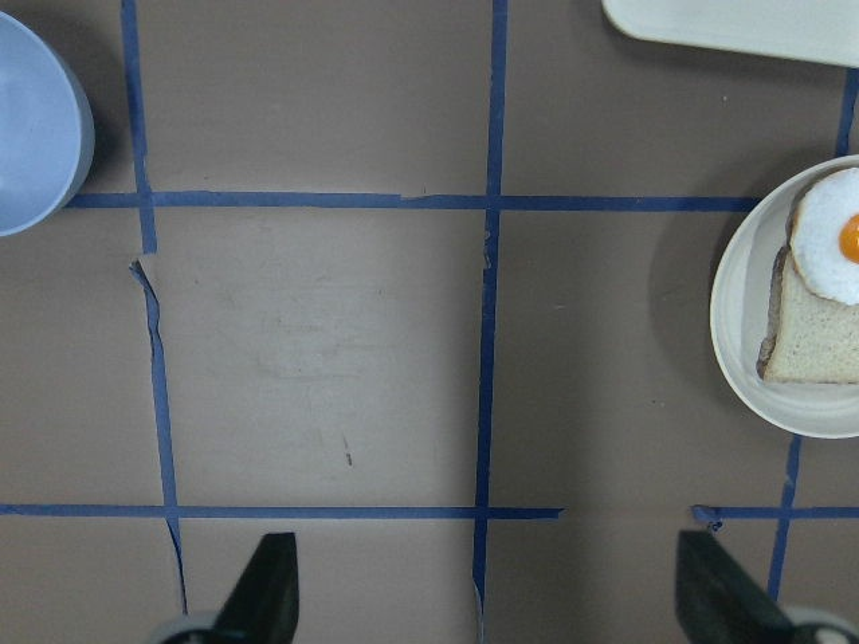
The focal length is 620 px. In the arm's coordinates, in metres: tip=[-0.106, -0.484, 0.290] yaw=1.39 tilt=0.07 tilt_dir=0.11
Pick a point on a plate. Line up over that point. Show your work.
Plate: at (812, 409)
Spot straight below the gripper: (444, 330)
Error right in the image ~ 0.270 m
Error up in the image ~ -0.065 m
Image right, in the arm's axes = (cos(yaw), sin(yaw)) = (cos(1.39), sin(1.39)) = (0.180, 0.984)
Image up, in the arm's axes = (-sin(yaw), cos(yaw)) = (-0.984, 0.180)
Move = error right * image right + error up * image up = 0.270 * (0.180, 0.984) + (-0.065) * (-0.984, 0.180) = (0.113, 0.254) m
Goal = tip + move = (-0.106, -0.484) + (0.113, 0.254) = (0.007, -0.230) m
Distance to move = sqrt(0.113**2 + 0.254**2) = 0.278 m
Already lined up (within 0.02 m)? 0.278 >= 0.02, so no
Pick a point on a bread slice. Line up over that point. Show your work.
Bread slice: at (810, 345)
Spot straight below the gripper: (444, 330)
Error right in the image ~ 0.258 m
Error up in the image ~ -0.015 m
Image right, in the arm's axes = (cos(yaw), sin(yaw)) = (cos(1.39), sin(1.39)) = (0.180, 0.984)
Image up, in the arm's axes = (-sin(yaw), cos(yaw)) = (-0.984, 0.180)
Move = error right * image right + error up * image up = 0.258 * (0.180, 0.984) + (-0.015) * (-0.984, 0.180) = (0.061, 0.251) m
Goal = tip + move = (-0.106, -0.484) + (0.061, 0.251) = (-0.045, -0.233) m
Distance to move = sqrt(0.061**2 + 0.251**2) = 0.258 m
Already lined up (within 0.02 m)? 0.258 >= 0.02, so no
